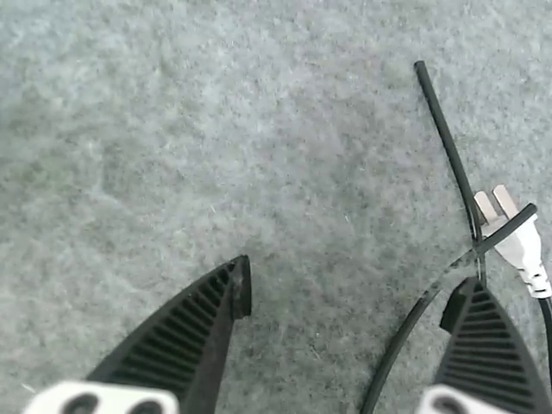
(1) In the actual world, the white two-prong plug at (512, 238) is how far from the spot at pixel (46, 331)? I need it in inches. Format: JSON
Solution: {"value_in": 7.4}
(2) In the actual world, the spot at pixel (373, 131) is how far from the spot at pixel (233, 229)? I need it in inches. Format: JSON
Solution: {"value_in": 3.3}
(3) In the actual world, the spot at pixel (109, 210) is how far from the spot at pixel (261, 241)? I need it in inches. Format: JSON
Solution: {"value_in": 2.2}
